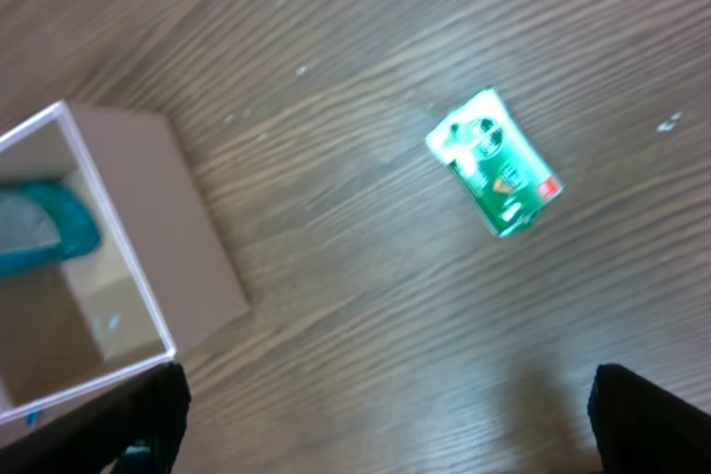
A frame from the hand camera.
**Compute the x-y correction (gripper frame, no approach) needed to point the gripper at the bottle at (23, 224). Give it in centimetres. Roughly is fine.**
Move 30cm left and 8cm down.

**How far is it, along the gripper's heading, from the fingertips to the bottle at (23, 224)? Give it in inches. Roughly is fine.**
Approx. 10in.

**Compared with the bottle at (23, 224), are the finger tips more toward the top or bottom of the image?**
The finger tips are nearer the bottom of the image than the bottle at (23, 224).

